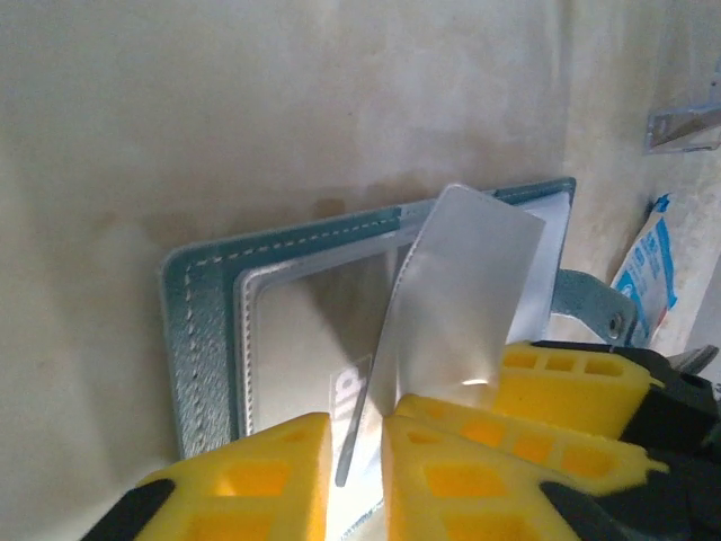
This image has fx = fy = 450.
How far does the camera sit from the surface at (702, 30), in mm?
Roughly 242mm.
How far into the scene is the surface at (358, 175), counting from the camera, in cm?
Roughly 10.4cm.
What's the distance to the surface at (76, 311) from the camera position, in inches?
Roughly 2.8in.
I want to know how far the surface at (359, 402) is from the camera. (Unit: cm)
Roughly 11.9cm.
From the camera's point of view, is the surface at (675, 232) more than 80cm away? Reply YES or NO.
NO.
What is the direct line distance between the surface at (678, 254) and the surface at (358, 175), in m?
Roughly 0.371m.
